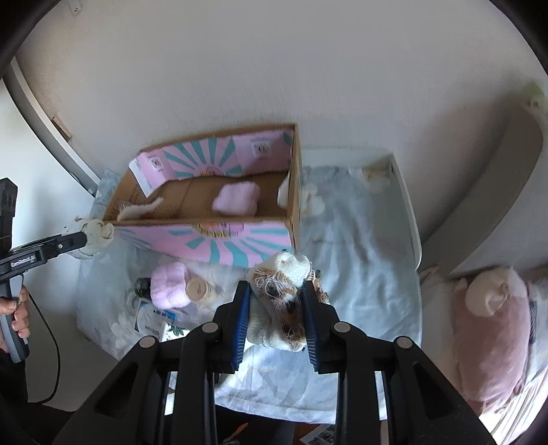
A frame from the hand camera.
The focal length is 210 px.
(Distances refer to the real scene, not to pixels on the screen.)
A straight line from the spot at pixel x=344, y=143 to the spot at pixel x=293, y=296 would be 26.9 cm long.
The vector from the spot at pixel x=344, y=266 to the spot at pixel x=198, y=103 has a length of 31.5 cm.
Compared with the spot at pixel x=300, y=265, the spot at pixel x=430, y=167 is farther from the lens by 15.1 cm.
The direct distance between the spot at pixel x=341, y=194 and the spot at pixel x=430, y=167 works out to 17.2 cm.
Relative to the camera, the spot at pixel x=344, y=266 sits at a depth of 26.0 cm.
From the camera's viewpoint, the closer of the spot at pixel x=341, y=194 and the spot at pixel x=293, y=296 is the spot at pixel x=293, y=296.
